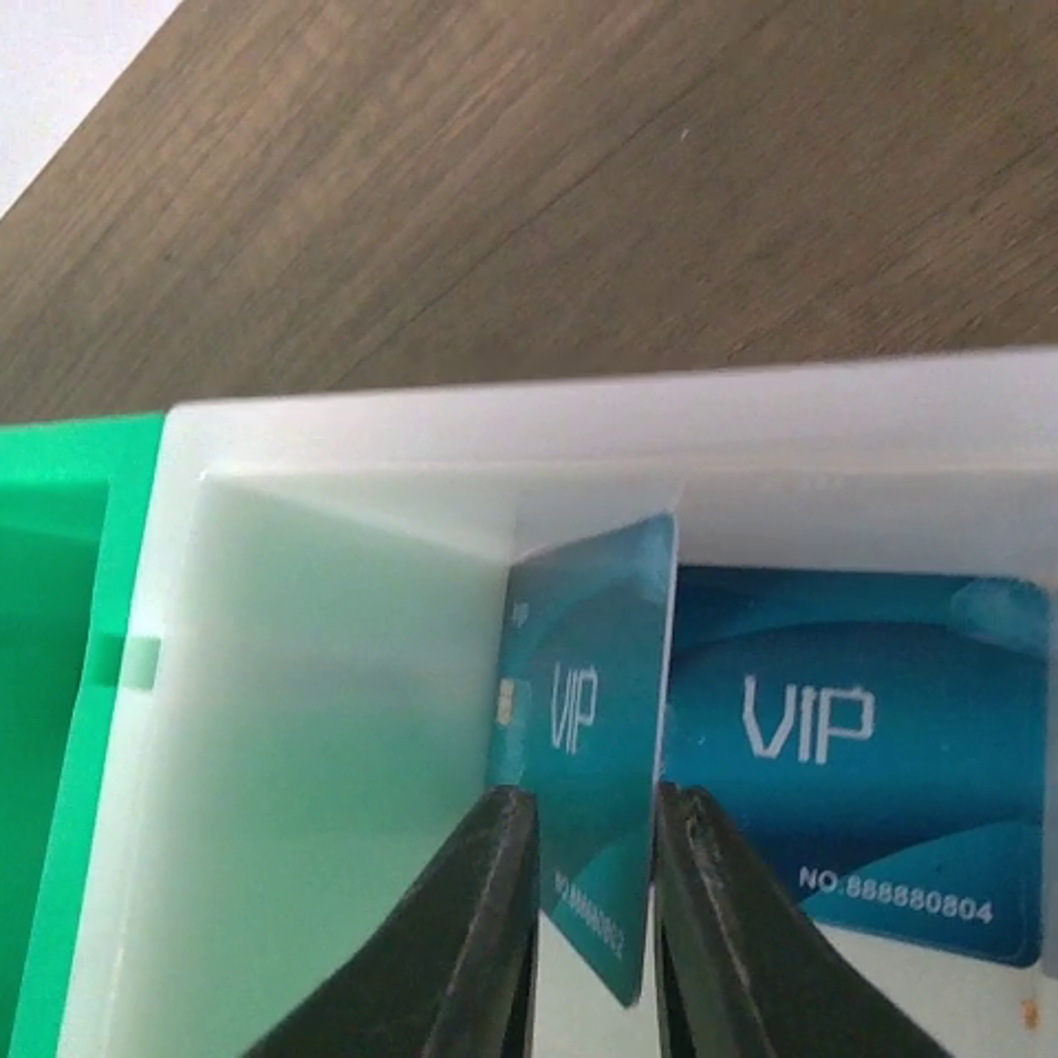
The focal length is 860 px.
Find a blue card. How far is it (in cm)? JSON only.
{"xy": [858, 715], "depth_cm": 13.2}
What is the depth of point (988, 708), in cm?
12.4
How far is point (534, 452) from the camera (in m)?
0.092
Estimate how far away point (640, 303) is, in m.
0.179
